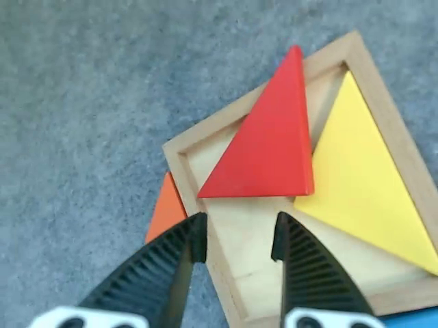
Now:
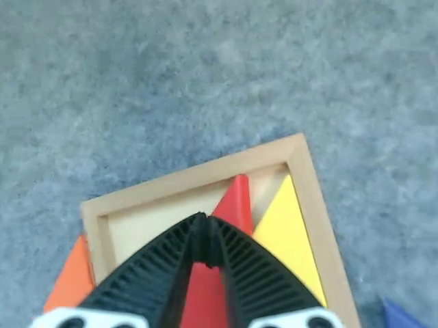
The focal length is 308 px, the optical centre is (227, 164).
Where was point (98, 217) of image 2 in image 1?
[179, 154]
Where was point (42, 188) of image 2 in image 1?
[128, 144]
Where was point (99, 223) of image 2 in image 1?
[180, 159]
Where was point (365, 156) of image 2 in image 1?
[423, 39]
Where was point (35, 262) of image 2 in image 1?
[131, 208]
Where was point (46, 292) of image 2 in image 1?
[144, 231]
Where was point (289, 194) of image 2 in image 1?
[351, 89]
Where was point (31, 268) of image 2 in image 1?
[128, 214]
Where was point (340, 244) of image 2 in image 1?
[411, 129]
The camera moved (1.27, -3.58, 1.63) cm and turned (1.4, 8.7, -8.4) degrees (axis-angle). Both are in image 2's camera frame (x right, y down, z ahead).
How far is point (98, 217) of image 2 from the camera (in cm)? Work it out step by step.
In image 1: (179, 154)
Lens distortion: small
Corrected for the turn = (179, 154) rotated by (-1.4, -8.7, 8.4) degrees = (131, 151)
Shift in y = 151 - 217 = -66 px
Pixels from centre = 151 - 164 = -13 px
Depth = (focal length · move down - pixels from centre · move ahead) / shift = (308 · (-3.58) - (-13) · 1.63) / (-66) = (-1102.64 - (-21.19)) / (-66) = -1081.45 / (-66) = 16.4 cm
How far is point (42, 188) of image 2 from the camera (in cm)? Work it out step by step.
In image 1: (128, 144)
Lens distortion: small
Corrected for the turn = (128, 144) rotated by (-1.4, -8.7, 8.4) degrees = (78, 132)
Shift in y = 132 - 188 = -56 px
Pixels from centre = 132 - 164 = -32 px
Depth = (focal length · move down - pixels from centre · move ahead) / shift = (308 · (-3.58) - (-32) · 1.63) / (-56) = (-1102.64 - (-52.16)) / (-56) = -1050.48 / (-56) = 18.8 cm
